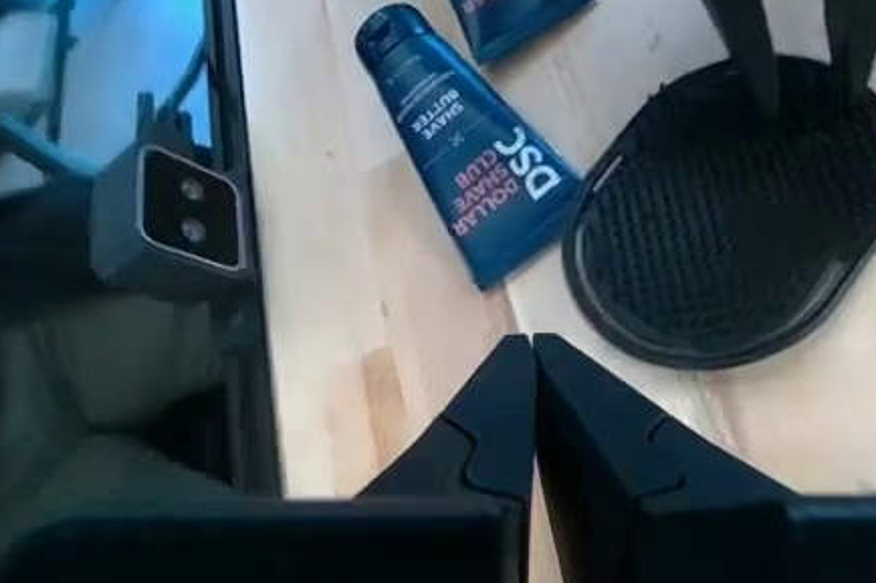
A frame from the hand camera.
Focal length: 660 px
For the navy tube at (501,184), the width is 36 millimetres.
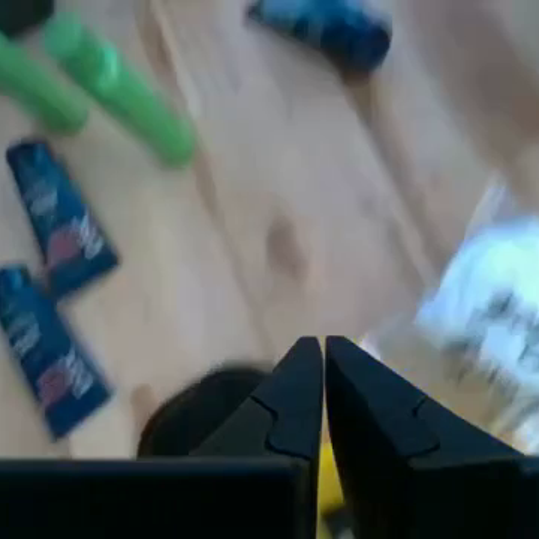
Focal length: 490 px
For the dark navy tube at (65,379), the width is 32 millimetres.
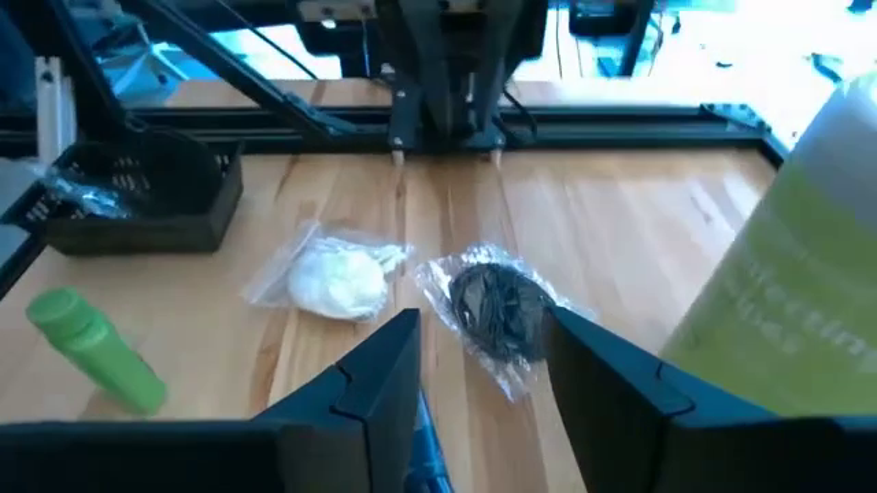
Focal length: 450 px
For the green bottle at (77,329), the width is 27 millimetres.
